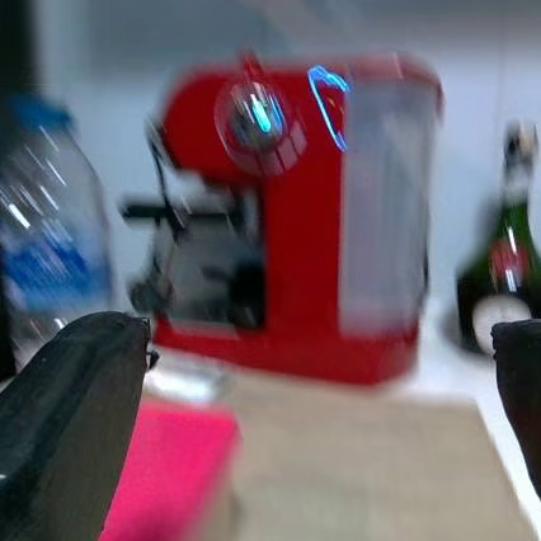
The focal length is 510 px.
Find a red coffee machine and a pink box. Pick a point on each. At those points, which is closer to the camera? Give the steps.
Red coffee machine: pixel (297, 211), depth ≈ 42.9 cm
Pink box: pixel (164, 484), depth ≈ 17.9 cm
Comparison: 17.9 < 42.9
Closer to the camera: pink box
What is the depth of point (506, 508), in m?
0.288
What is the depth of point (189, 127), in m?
0.437
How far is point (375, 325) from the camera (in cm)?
43.2
